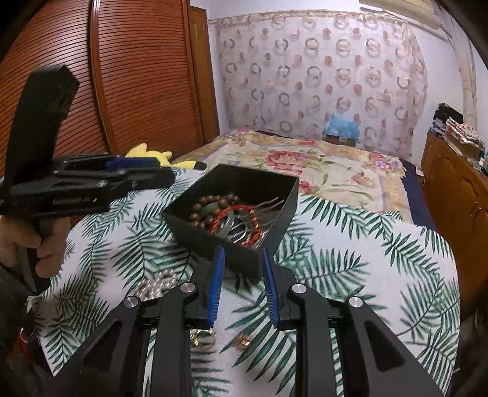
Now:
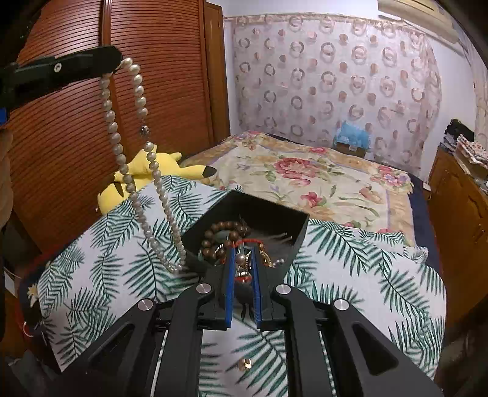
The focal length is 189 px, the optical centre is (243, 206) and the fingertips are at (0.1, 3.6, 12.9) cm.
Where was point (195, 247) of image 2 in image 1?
[183, 217]
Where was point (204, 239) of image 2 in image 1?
[192, 212]
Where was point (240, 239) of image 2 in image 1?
[229, 207]
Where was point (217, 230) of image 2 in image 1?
[206, 203]
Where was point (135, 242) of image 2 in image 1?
[125, 226]
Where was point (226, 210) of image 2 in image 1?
[215, 184]
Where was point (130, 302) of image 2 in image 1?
[117, 286]
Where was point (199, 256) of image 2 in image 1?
[187, 225]
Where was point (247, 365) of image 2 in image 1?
[245, 343]
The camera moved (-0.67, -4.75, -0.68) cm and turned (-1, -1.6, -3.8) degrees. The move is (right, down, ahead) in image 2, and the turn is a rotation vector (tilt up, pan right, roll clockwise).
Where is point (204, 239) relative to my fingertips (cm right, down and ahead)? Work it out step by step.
Match in image 1: (192, 212)
Lens distortion: small
Corrected for the turn = (192, 212) rotated by (1, 1.6, 3.8) degrees = (197, 205)
Shift in y = 205 - 239 = -34 px
Pixels from centre = 205 - 206 = -1 px
Depth = (focal length * move down - pixels from centre * move ahead) / shift = (189 * (-4.75) - (-1) * (-0.68)) / (-34) = (-897.75 - 0.68) / (-34) = -898.43 / (-34) = 26.4 cm
Right of the camera ~ -5.5 cm
Down from the camera ~ 4.8 cm
From the fingertips = (right, down, depth) - fingertips = (-5.5, 4.8, 26.4) - (0.1, 3.6, 12.9) = (-5.6, 1.2, 13.5) cm
Would the fingertips close on that exact spot? no
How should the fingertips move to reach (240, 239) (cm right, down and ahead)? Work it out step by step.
Match in image 1: (229, 207)
Lens distortion: small
Corrected for the turn = (229, 207) rotated by (1, 1.6, 3.8) degrees = (234, 203)
Shift in y = 203 - 239 = -36 px
Pixels from centre = 203 - 206 = -3 px
Depth = (focal length * move down - pixels from centre * move ahead) / shift = (189 * (-4.75) - (-3) * (-0.68)) / (-36) = (-897.75 - 2.04) / (-36) = -899.79 / (-36) = 25.0 cm
Right of the camera ~ -0.3 cm
Down from the camera ~ 4.5 cm
From the fingertips = (right, down, depth) - fingertips = (-0.3, 4.5, 25.0) - (0.1, 3.6, 12.9) = (-0.4, 0.9, 12.1) cm
Would the fingertips close on that exact spot? no
